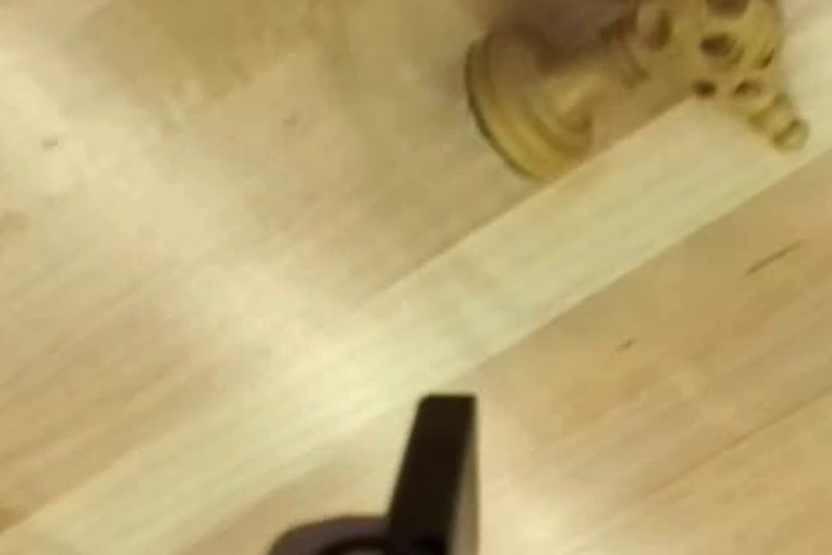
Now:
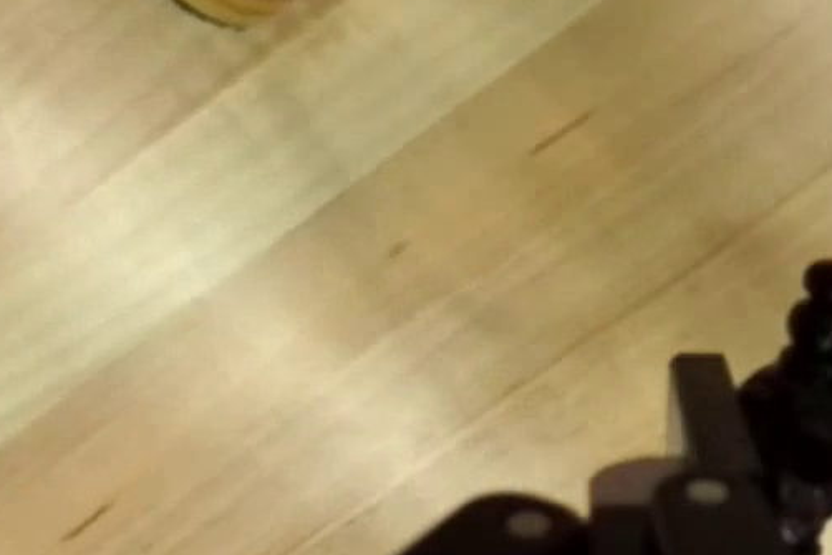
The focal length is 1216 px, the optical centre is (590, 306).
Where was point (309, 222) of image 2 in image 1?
[558, 320]
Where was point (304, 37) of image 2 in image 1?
[574, 175]
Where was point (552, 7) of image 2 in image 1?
[779, 162]
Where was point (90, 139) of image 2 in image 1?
[393, 246]
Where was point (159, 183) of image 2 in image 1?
[444, 282]
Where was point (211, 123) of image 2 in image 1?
[491, 239]
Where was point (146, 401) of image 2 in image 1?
hidden
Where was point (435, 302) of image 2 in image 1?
[652, 387]
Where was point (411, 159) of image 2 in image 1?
[647, 274]
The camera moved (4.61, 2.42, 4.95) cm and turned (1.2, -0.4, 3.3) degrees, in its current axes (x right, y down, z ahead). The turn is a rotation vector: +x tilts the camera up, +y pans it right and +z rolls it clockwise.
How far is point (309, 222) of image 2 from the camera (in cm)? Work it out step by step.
Match in image 1: (558, 320)
Lens distortion: small
Without the rotation = (558, 320) rotated by (-1.2, 0.4, -3.3) degrees = (568, 347)
Parallax in x = 568 - 309 = 259 px
Pixels from centre = 568 - 590 = -22 px
Depth = (focal length * move right - pixels from centre * move ahead) / parallax = (1216 * 4.61 - (-22) * 4.95) / 259 = (5605.76 - (-108.9)) / 259 = 5714.66 / 259 = 22.1 cm
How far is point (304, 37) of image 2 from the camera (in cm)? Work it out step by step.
Match in image 1: (574, 175)
Lens distortion: small
Without the rotation = (574, 175) rotated by (-1.2, 0.4, -3.3) degrees = (576, 202)
Parallax in x = 576 - 304 = 272 px
Pixels from centre = 576 - 590 = -14 px
Depth = (focal length * move right - pixels from centre * move ahead) / parallax = (1216 * 4.61 - (-14) * 4.95) / 272 = (5605.76 - (-69.3)) / 272 = 5675.06 / 272 = 20.9 cm
